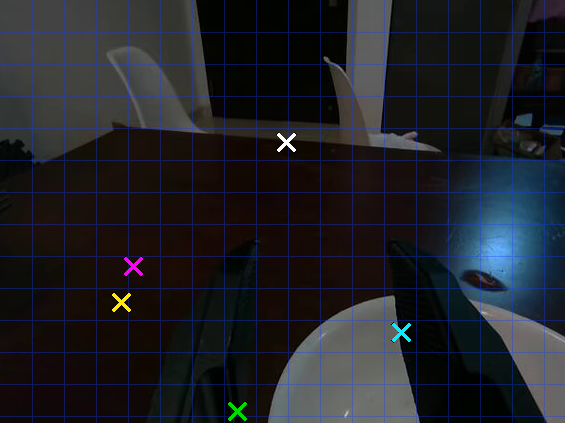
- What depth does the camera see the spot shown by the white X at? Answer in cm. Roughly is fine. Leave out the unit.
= 54
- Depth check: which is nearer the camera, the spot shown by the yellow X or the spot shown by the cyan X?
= spot shown by the cyan X
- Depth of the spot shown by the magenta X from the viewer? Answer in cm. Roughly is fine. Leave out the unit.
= 30
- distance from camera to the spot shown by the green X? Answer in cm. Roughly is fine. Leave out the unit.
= 7
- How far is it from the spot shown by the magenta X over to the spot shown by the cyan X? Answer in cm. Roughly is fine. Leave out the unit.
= 25
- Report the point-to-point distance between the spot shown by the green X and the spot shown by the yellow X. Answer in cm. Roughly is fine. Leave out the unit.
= 23
